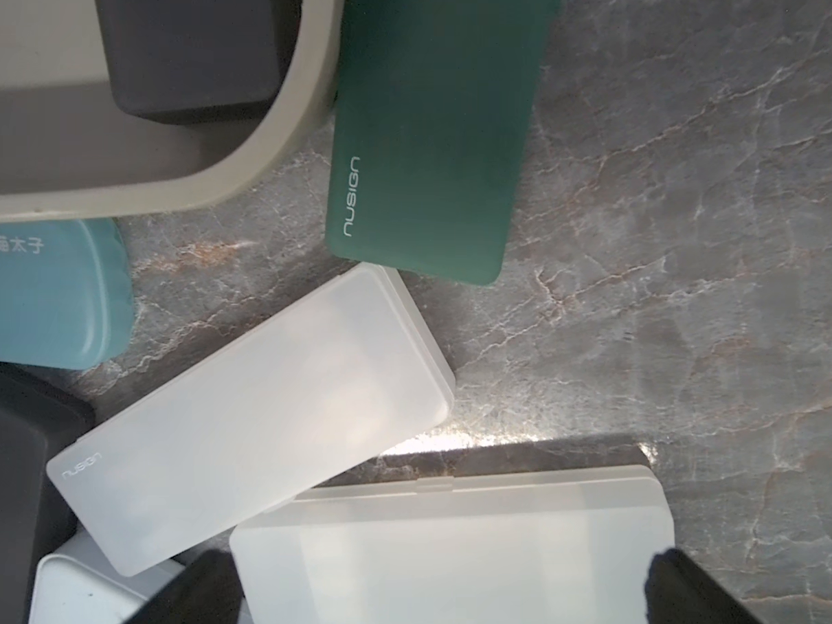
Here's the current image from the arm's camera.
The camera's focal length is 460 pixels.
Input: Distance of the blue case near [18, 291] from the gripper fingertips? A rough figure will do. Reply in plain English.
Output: Something like 23 cm.
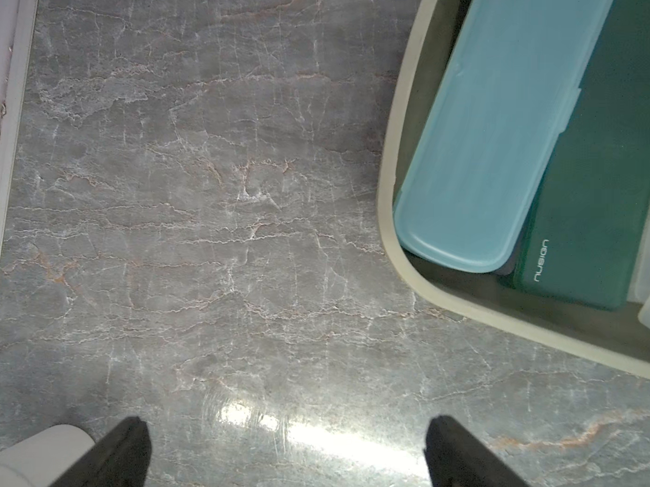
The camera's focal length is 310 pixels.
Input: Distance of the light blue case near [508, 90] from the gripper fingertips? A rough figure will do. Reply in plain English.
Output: Something like 22 cm.
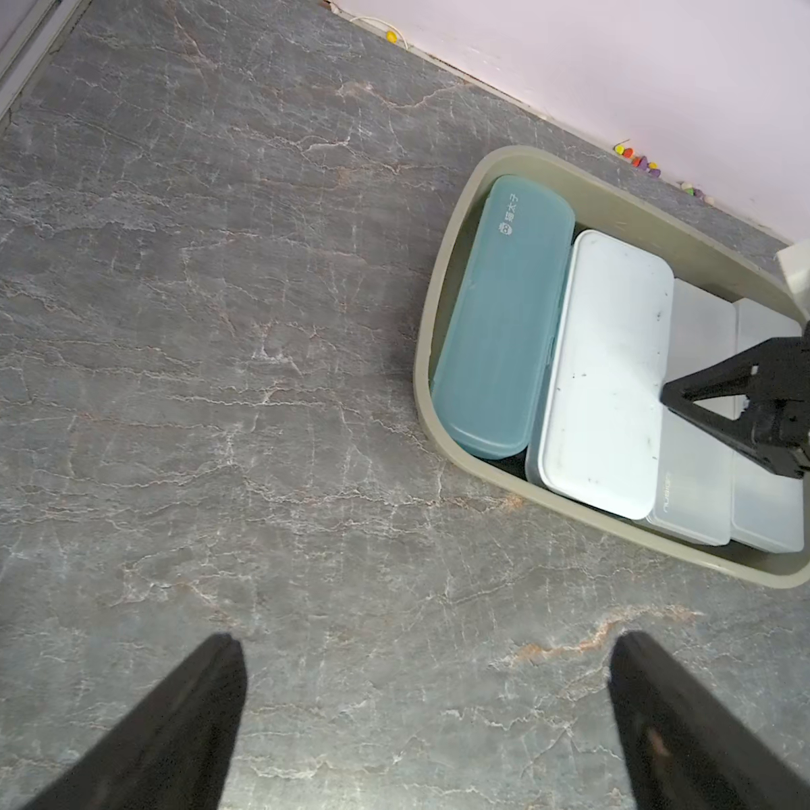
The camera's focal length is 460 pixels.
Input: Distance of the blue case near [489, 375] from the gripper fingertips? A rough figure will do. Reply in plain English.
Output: Something like 24 cm.
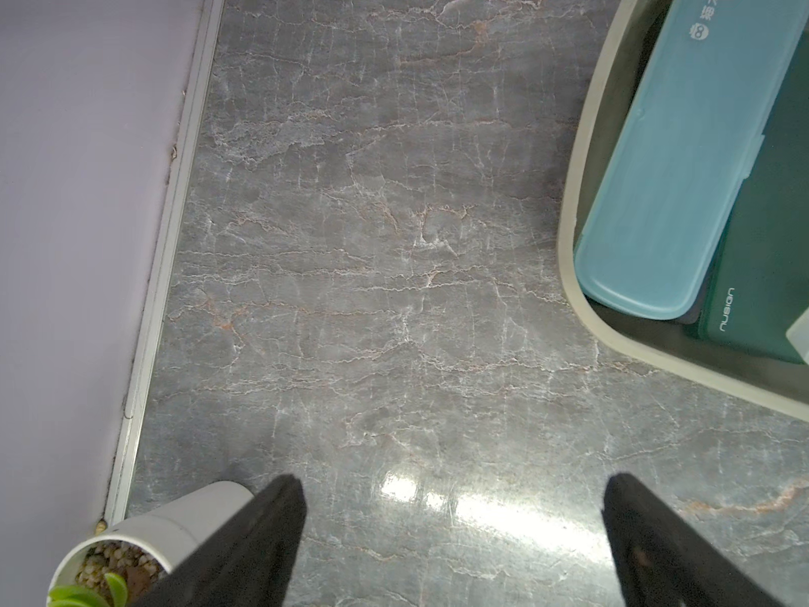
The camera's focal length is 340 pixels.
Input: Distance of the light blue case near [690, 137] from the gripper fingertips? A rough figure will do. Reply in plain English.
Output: Something like 23 cm.
